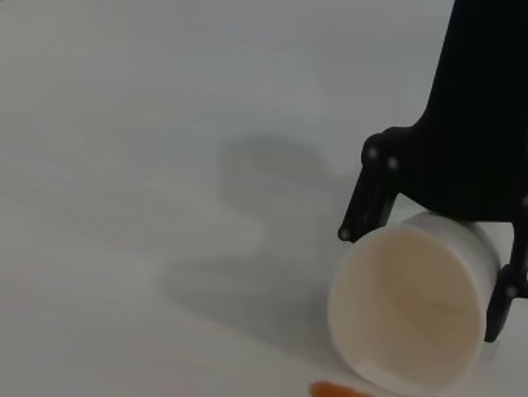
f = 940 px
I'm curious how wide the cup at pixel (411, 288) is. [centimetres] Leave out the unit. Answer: 6.5
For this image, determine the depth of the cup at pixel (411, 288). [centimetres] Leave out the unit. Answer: 40.3
